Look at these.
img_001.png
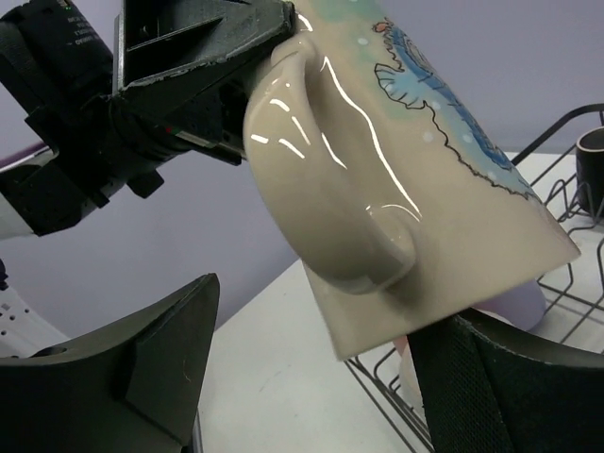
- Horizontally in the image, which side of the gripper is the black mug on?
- right
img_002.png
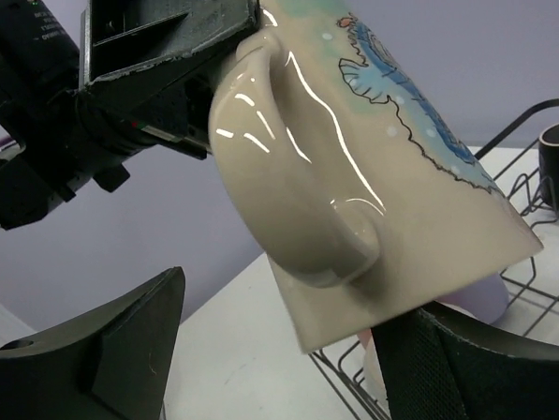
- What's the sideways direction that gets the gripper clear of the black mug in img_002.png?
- left
